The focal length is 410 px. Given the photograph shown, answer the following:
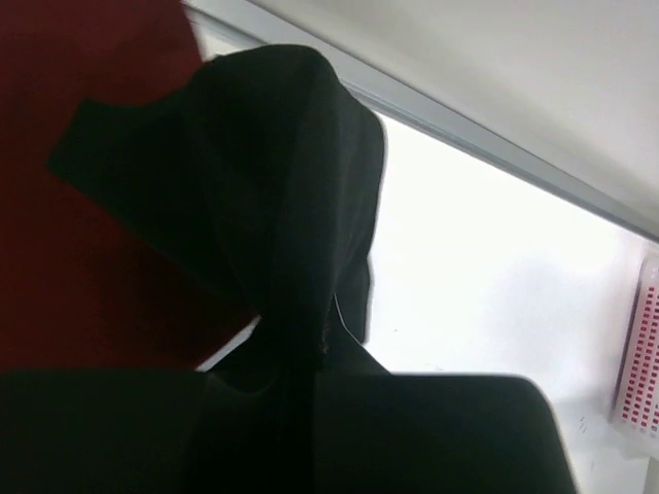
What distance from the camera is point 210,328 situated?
202mm

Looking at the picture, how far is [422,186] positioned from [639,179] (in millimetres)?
327

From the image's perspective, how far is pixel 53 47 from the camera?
0.150m

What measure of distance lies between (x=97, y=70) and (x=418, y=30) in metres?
0.214

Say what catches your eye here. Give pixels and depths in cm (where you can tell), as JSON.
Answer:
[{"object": "black t-shirt", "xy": [279, 206]}, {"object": "dark red t-shirt", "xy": [94, 258], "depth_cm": 17.7}]

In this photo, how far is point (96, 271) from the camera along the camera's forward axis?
0.178 metres

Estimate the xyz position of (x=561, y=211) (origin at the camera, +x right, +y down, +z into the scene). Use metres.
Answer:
(0.286, -0.049, 0.495)

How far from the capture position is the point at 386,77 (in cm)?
33.1

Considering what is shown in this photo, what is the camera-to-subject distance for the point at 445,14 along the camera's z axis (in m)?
0.261

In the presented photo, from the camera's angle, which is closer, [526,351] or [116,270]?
[116,270]

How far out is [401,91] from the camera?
1.115 feet

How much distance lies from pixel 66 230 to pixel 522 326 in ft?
1.526

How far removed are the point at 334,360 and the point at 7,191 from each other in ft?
0.507

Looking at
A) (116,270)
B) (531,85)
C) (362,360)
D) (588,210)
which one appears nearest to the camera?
(362,360)

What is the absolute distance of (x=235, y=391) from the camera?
0.134ft

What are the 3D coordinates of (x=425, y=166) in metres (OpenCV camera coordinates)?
(0.086, -0.076, 0.363)

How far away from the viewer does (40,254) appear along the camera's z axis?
168mm

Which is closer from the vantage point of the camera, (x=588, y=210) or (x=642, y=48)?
(x=642, y=48)
